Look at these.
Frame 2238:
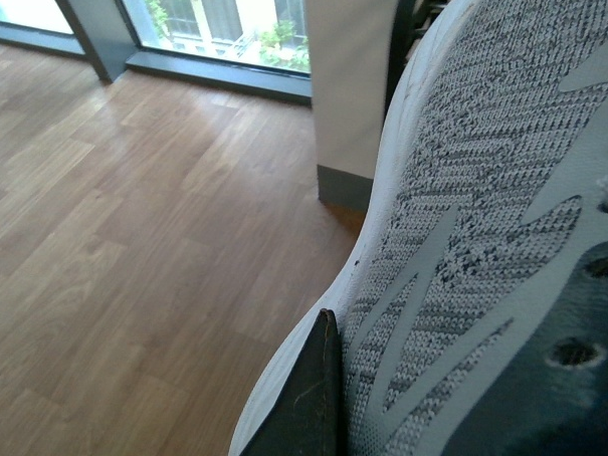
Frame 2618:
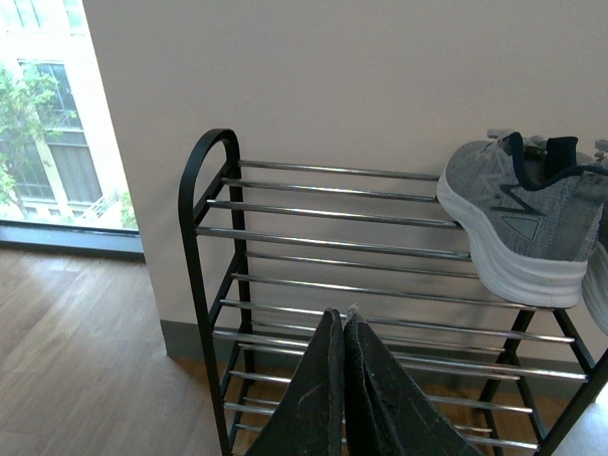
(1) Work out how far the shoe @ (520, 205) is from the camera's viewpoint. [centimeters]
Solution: 31.9 centimetres
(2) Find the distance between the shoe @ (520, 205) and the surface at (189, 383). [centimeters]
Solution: 74.3 centimetres
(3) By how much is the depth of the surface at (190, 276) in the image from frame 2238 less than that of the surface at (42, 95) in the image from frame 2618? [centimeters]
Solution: 34.4 centimetres
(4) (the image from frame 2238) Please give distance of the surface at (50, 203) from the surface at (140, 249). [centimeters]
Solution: 31.4 centimetres
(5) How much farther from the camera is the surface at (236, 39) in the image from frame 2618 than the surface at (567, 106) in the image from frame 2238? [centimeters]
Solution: 42.3 centimetres
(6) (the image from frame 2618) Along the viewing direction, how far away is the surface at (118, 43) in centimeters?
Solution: 52.4 centimetres
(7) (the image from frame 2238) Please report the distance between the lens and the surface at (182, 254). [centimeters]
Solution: 82.8 centimetres
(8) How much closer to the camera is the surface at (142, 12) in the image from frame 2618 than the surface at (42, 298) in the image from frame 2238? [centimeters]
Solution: 30.5 centimetres
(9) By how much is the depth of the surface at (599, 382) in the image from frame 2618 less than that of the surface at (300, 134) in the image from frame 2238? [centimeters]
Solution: 55.7 centimetres
